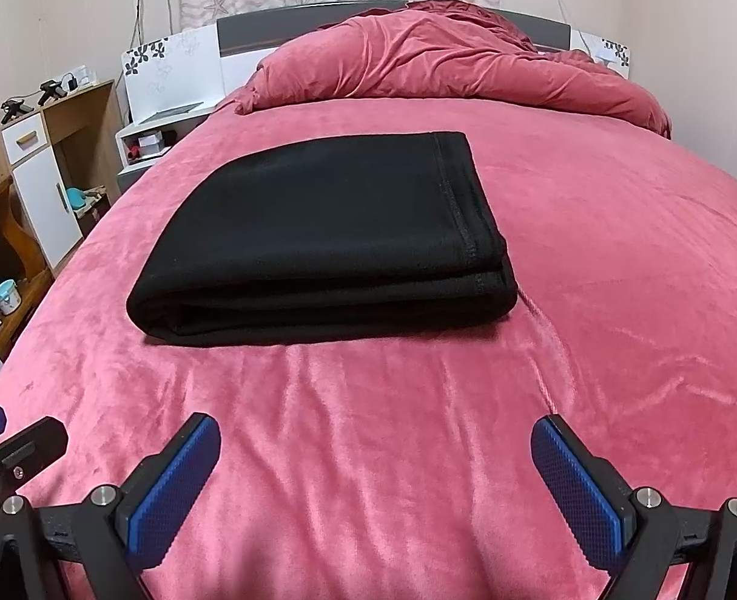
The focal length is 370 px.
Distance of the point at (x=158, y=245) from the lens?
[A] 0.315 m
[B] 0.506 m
A
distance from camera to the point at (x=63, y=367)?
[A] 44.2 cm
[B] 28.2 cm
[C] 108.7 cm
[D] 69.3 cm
B
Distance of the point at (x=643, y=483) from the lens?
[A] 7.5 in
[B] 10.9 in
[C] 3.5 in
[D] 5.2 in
A
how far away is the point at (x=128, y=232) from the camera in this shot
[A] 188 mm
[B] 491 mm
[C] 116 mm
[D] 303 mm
B
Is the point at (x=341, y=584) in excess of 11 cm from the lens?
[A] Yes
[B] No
A
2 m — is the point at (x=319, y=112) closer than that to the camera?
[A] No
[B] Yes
B
